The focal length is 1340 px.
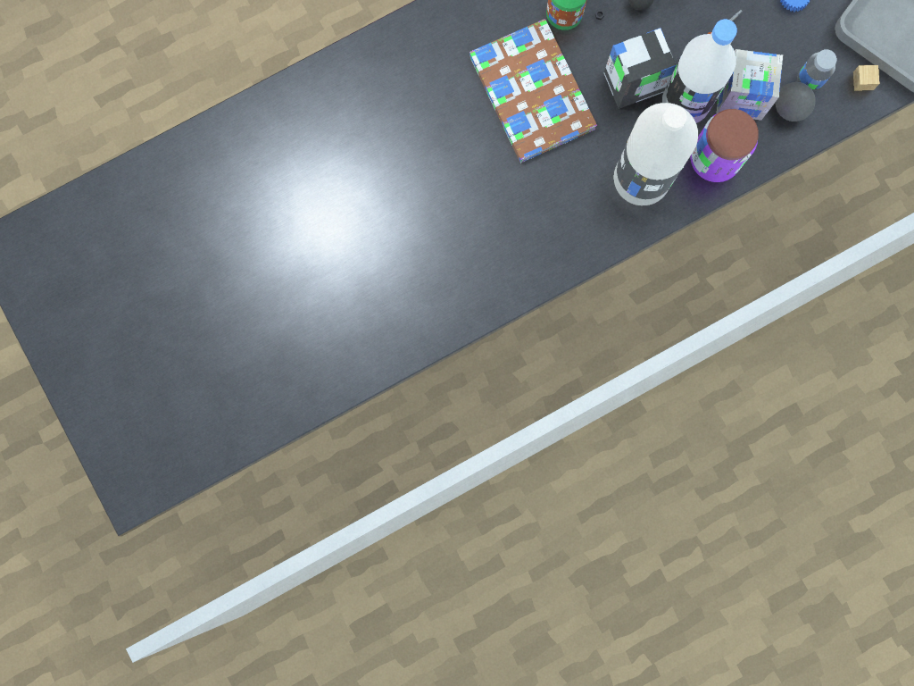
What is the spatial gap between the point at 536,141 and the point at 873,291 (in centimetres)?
105.2

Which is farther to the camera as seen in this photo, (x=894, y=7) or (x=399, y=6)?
(x=399, y=6)

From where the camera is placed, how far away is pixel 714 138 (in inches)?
76.35

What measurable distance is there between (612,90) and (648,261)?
2.492ft

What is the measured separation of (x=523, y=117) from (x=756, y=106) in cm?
35.1

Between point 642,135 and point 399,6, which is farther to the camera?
point 399,6

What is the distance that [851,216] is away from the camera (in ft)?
9.18

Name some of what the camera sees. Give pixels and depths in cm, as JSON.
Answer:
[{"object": "box", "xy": [752, 84], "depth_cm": 196.9}, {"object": "bottle", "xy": [702, 71], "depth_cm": 187.3}]

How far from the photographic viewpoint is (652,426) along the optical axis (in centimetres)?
273.6

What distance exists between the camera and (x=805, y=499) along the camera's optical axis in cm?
271.7

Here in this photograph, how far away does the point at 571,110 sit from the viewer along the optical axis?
2060mm

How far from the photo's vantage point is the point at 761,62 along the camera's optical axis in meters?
1.97

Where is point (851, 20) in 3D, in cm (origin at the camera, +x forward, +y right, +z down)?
(209.8, 61.6, -50.3)

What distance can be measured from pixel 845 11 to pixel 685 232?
78.1cm

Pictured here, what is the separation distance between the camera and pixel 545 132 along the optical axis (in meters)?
2.06

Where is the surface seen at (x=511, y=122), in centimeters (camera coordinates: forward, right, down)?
(205.7, 8.4, -33.7)

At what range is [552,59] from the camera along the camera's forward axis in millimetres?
2071

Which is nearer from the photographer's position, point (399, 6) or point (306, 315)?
point (306, 315)
